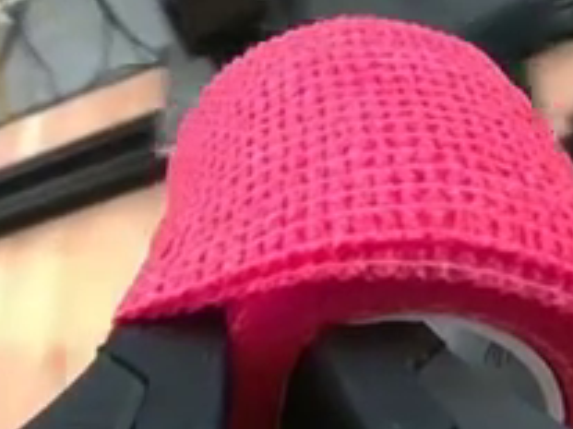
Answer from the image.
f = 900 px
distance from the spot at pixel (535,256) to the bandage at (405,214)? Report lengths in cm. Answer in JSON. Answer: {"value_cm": 1.2}
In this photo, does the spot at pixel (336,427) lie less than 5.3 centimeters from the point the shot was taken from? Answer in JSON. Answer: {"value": false}
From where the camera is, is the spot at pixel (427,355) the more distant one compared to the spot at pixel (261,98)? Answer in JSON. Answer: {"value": false}
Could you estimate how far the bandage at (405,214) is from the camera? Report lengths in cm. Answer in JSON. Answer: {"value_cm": 8.4}
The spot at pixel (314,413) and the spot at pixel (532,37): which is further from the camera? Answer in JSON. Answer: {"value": "spot at pixel (532,37)"}
